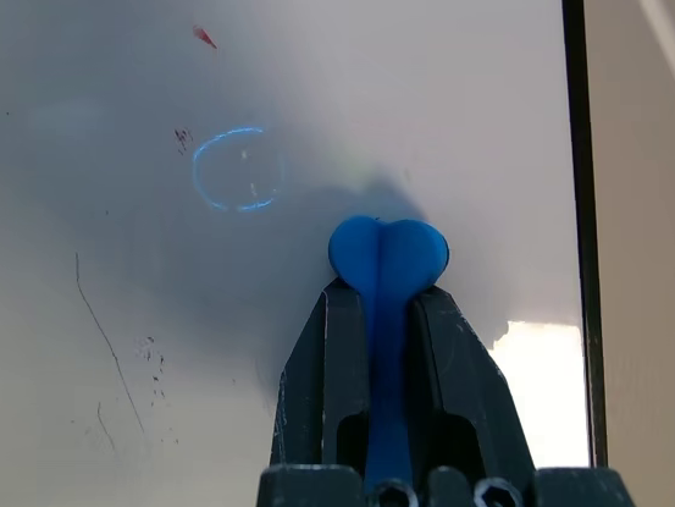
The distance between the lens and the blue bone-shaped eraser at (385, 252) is 0.112 metres.
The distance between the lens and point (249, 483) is 0.158 metres.
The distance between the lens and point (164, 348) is 0.147 metres.
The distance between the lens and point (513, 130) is 0.136 metres.
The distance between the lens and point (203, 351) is 0.148 metres.
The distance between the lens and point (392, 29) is 0.131 metres.
